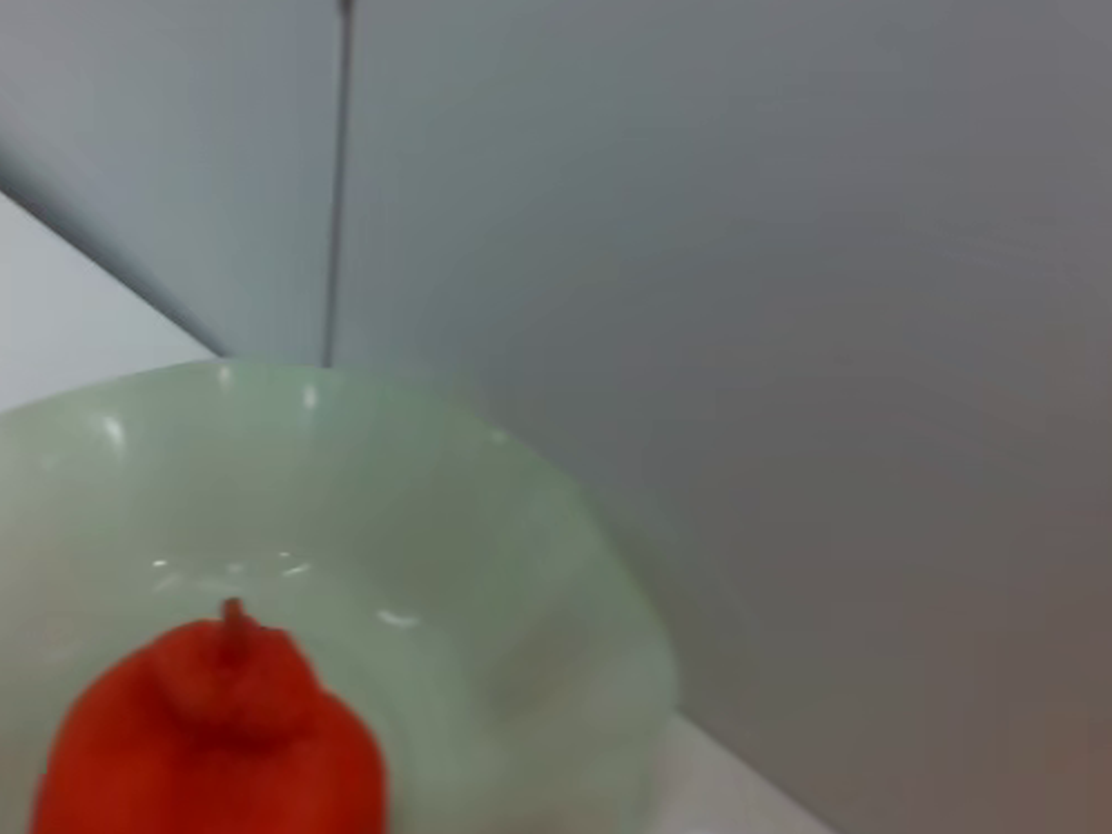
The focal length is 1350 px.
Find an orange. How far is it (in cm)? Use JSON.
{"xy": [219, 748], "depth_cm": 31.2}
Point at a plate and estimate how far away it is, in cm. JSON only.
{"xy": [500, 558], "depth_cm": 39.7}
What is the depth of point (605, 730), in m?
0.35
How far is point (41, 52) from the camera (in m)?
0.54
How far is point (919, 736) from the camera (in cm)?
34.4
